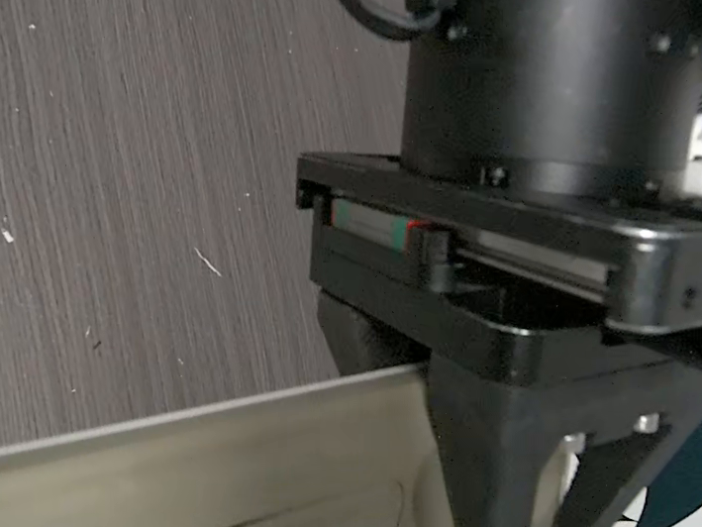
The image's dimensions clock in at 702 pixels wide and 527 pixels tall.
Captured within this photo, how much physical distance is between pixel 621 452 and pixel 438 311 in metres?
0.058

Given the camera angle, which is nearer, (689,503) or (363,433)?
(363,433)

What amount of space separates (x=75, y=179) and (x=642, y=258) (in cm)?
35.0

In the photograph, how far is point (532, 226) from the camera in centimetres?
10.1

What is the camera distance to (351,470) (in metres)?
0.123

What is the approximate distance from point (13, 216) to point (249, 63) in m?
0.198

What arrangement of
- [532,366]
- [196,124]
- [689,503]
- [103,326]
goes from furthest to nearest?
1. [689,503]
2. [196,124]
3. [103,326]
4. [532,366]

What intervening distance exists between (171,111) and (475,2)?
1.121 feet

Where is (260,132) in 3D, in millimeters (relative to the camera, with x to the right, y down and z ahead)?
(-65, -87, 471)

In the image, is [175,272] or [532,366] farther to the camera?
[175,272]

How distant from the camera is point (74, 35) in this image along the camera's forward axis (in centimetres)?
39.2

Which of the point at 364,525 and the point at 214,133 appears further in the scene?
the point at 214,133

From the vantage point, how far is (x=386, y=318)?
0.132 m

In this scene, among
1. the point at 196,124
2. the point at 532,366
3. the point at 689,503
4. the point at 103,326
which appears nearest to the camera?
the point at 532,366

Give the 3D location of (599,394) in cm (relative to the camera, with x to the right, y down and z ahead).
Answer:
(4.4, 2.2, 11.8)

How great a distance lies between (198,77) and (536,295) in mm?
375

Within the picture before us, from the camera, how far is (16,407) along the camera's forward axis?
333 mm

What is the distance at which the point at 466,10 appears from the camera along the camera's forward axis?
11.7 centimetres

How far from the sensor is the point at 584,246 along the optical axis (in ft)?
0.309

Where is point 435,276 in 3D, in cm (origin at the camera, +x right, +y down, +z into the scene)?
(1.5, 0.2, 12.1)

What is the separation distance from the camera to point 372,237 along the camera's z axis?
13.7cm

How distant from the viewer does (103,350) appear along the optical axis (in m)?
0.367

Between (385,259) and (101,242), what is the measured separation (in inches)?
11.34
